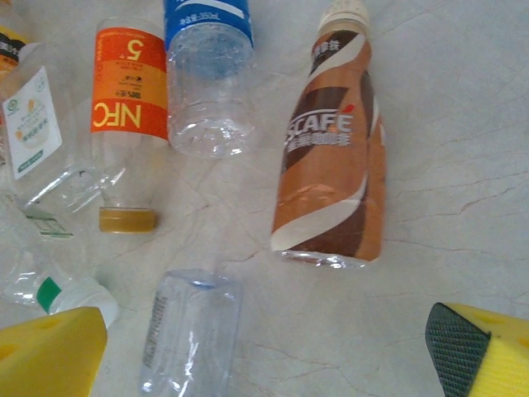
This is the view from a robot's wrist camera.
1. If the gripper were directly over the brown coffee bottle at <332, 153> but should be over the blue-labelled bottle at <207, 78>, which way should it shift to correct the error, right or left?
Left.
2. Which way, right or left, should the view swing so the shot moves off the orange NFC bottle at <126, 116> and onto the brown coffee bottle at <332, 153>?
Right.
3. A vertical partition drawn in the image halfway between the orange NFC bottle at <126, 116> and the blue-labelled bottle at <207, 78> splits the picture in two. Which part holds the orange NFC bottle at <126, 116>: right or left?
Left.
